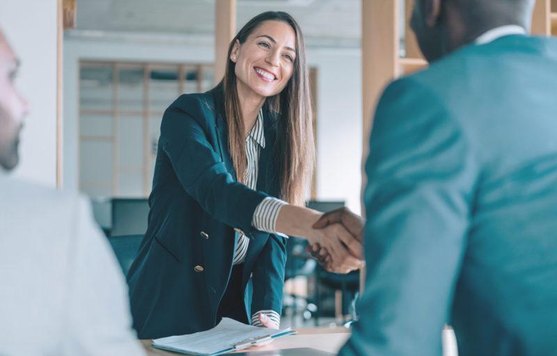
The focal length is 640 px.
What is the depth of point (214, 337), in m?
1.460
